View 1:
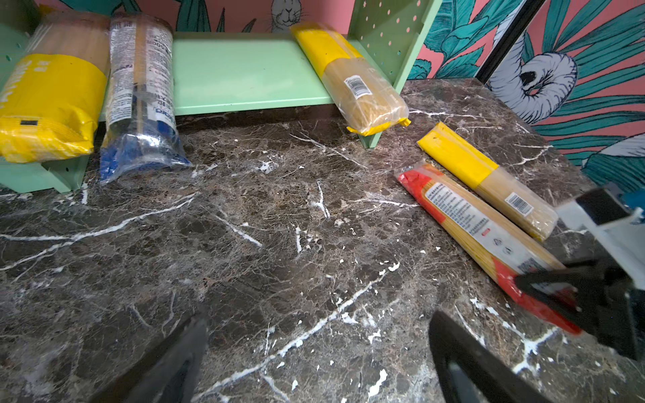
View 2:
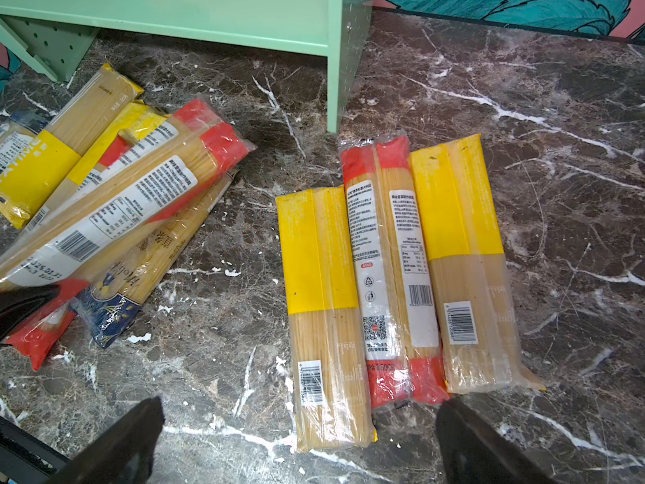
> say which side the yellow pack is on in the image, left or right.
Right.
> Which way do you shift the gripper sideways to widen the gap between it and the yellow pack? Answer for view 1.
Right.
